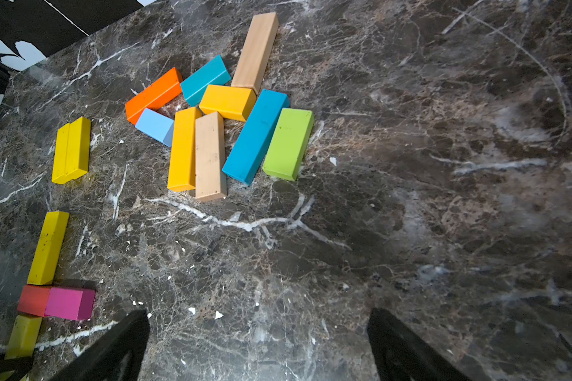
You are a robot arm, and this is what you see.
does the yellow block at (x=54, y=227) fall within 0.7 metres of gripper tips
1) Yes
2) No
1
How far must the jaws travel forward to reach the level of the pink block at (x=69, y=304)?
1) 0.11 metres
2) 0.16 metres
1
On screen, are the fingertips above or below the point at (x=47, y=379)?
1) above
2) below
1
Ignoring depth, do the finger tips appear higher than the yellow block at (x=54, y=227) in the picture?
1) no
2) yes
1
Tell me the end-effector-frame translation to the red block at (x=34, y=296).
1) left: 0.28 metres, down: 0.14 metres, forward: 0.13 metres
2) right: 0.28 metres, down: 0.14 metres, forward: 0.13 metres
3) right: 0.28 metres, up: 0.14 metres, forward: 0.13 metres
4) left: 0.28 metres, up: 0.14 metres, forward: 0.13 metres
1
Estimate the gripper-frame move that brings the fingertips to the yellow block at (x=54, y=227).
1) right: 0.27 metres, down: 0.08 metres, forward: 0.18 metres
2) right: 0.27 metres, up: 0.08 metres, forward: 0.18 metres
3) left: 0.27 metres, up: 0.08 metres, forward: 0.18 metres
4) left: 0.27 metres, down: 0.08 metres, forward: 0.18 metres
4
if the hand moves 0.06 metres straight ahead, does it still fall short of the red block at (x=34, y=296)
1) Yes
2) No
1
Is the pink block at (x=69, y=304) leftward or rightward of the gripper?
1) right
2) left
2
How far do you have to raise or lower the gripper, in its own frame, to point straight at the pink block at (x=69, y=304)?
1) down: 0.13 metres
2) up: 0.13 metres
1
